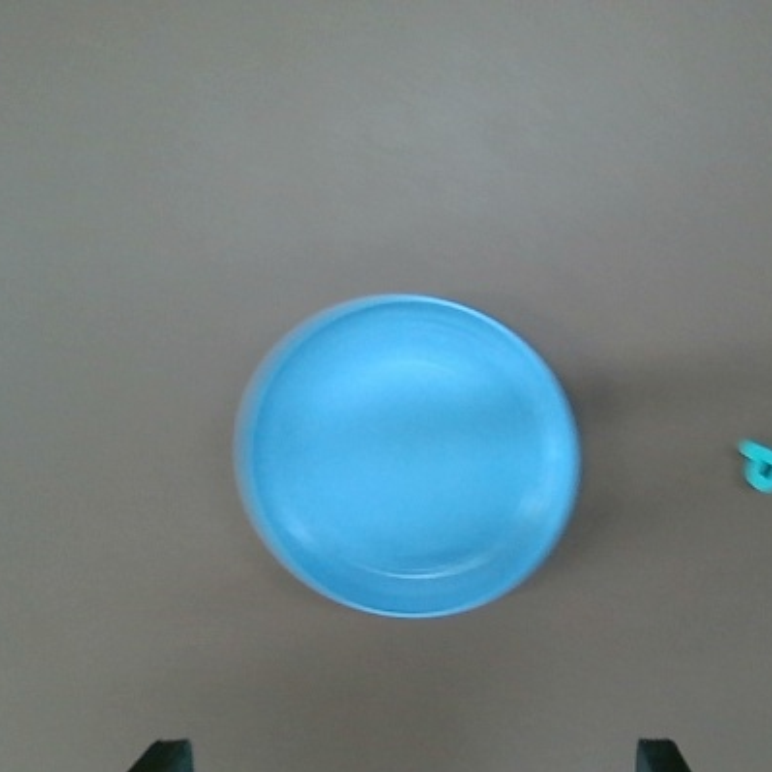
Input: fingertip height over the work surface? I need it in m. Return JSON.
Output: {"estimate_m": 0.313}
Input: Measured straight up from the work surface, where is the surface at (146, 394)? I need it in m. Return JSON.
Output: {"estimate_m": 0.000}
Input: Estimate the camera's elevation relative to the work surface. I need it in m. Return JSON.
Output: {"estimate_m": 0.454}
